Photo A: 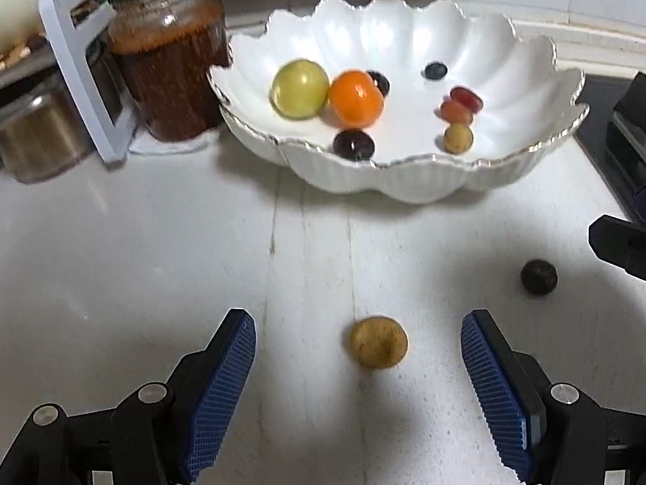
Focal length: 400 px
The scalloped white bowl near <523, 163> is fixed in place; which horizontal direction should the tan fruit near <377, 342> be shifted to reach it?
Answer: right
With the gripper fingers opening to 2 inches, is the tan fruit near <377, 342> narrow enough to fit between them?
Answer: yes
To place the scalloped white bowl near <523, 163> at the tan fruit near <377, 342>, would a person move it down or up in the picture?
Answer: down
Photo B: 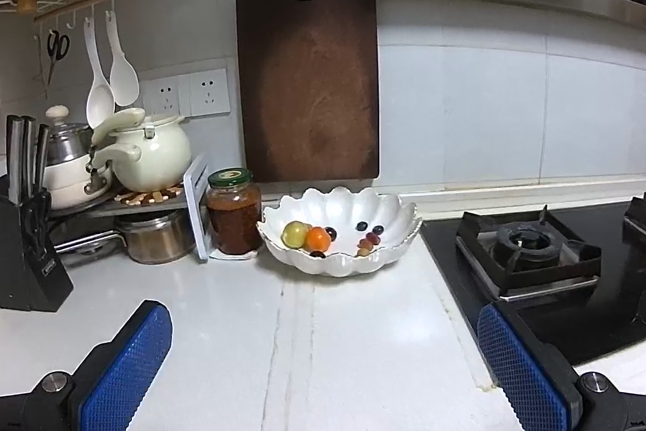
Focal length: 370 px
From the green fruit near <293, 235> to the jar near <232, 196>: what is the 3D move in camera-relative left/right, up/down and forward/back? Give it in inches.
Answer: left: 4.2 inches, then up: 2.7 inches, then back: 0.8 inches
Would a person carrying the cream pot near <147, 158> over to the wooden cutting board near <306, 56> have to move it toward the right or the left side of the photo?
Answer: right
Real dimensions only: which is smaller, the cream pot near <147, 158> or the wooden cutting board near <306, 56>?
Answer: the cream pot
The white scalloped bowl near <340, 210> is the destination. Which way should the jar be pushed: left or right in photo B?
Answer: right
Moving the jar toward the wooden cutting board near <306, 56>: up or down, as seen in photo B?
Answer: up
